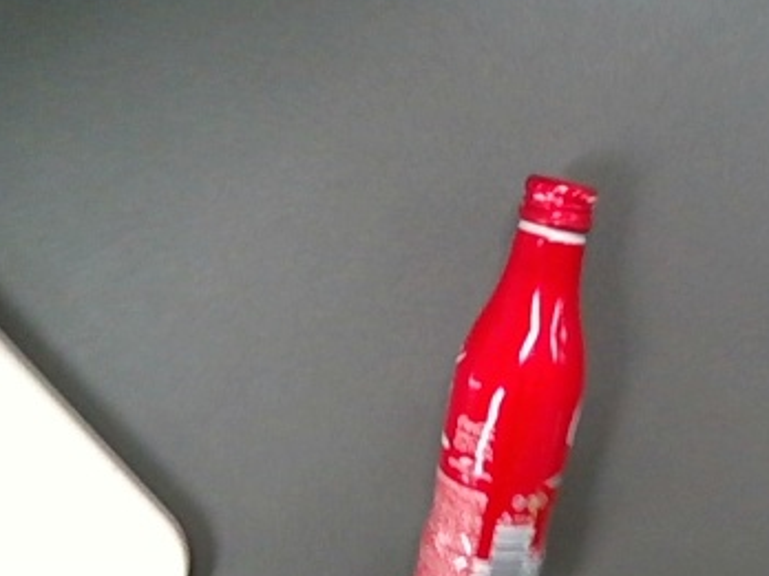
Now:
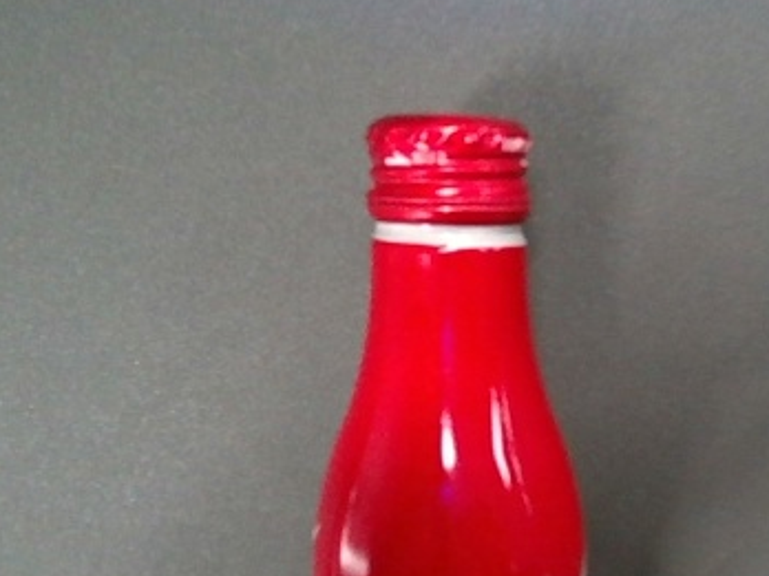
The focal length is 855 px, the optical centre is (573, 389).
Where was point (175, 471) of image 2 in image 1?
[379, 322]
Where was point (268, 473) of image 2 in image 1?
[427, 333]
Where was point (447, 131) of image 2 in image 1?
[562, 188]
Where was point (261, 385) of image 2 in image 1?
[434, 286]
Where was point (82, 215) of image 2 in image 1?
[363, 183]
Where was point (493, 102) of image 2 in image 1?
[581, 169]
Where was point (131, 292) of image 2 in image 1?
[378, 227]
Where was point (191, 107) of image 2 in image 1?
[430, 141]
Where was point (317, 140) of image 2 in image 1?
[489, 170]
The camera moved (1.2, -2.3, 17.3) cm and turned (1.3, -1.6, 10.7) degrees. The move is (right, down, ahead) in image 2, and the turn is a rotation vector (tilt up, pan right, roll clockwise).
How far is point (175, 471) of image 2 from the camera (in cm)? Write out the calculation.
In image 1: (379, 322)
Lens distortion: small
Corrected for the turn = (379, 322) rotated by (-1.3, 1.6, -10.7) degrees = (397, 376)
Disparity in x = 397 - 175 = 222 px
Pixels from centre = 397 - 573 = -176 px
Depth = (focal length · move right - pixels from centre · move ahead) / disparity = (855 · 1.2 - (-176) · 17.3) / 222 = (1026 - (-3044.8)) / 222 = 4070.8 / 222 = 18.3 cm
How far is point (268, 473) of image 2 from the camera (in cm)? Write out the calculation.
In image 1: (427, 333)
Lens distortion: small
Corrected for the turn = (427, 333) rotated by (-1.3, 1.6, -10.7) degrees = (445, 378)
Disparity in x = 445 - 268 = 177 px
Pixels from centre = 445 - 573 = -128 px
Depth = (focal length · move right - pixels from centre · move ahead) / disparity = (855 · 1.2 - (-128) · 17.3) / 177 = (1026 - (-2214.4)) / 177 = 3240.4 / 177 = 18.3 cm
